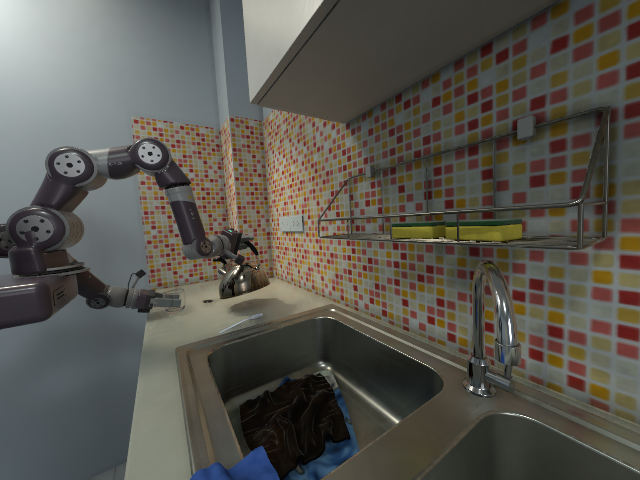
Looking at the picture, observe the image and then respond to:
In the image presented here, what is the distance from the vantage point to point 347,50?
45.8 centimetres

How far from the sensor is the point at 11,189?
3.363ft

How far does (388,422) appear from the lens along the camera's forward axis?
22.99 inches

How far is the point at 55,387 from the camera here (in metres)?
1.11

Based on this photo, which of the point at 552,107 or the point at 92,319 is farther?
the point at 92,319

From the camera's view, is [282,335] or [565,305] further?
[282,335]

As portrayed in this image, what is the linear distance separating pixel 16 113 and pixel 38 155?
6.76 inches

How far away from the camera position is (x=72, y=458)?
115.2 cm

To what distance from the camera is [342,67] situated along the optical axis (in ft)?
1.67

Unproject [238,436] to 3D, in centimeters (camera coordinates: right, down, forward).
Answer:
(-18.7, 45.0, 57.0)

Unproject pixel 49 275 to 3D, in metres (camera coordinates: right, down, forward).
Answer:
(-0.605, 0.079, 0.556)

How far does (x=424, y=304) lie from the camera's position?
617 millimetres

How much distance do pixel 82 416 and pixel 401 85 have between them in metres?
1.86

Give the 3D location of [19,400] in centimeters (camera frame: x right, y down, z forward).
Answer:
(-127.5, 68.1, 105.6)

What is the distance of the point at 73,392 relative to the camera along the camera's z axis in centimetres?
114.7

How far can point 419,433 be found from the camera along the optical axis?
361mm

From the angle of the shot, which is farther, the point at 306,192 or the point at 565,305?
the point at 306,192

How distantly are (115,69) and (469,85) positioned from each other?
5.060 ft

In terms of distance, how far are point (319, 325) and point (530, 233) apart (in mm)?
612

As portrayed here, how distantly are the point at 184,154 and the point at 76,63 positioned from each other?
539 mm

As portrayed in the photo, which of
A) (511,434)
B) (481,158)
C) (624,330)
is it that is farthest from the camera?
(481,158)

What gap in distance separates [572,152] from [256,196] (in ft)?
4.06

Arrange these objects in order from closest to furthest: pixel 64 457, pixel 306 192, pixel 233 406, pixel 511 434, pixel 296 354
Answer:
pixel 511 434, pixel 233 406, pixel 296 354, pixel 306 192, pixel 64 457
